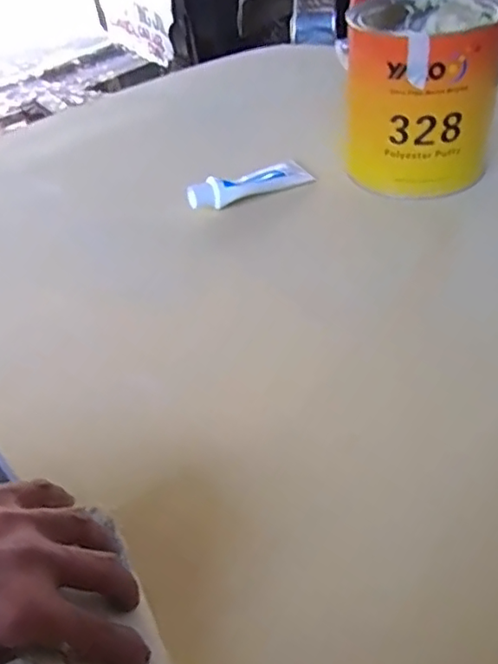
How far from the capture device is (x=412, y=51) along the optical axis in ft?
1.706

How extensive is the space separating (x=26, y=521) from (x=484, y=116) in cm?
55.0

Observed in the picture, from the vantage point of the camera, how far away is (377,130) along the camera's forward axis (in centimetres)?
58.1

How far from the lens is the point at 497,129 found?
0.697 m

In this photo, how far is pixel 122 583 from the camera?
29.0cm

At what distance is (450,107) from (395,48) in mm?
77

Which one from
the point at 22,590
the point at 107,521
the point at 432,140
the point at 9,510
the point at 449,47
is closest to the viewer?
the point at 22,590

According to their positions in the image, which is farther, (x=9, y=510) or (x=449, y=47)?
(x=449, y=47)

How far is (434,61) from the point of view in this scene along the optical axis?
1.694 ft

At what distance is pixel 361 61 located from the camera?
557mm

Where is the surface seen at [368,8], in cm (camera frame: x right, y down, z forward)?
(12.5, -33.6, 59.6)

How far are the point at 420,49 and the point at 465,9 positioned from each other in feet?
0.474

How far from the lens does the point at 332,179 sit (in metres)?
0.640

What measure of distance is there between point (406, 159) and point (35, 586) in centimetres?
51.8

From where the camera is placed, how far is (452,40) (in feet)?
1.675

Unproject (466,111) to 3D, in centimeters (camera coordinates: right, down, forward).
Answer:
(21.4, -21.6, 55.2)

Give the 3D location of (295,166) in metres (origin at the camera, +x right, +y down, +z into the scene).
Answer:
(0.056, -0.195, 0.672)

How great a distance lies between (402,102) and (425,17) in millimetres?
154

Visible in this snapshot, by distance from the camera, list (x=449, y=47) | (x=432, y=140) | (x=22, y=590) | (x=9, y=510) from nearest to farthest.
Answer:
1. (x=22, y=590)
2. (x=9, y=510)
3. (x=449, y=47)
4. (x=432, y=140)

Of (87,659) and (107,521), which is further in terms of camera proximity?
(107,521)

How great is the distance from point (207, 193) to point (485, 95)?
29.7cm

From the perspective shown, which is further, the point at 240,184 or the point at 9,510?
the point at 240,184

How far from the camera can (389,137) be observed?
576 mm
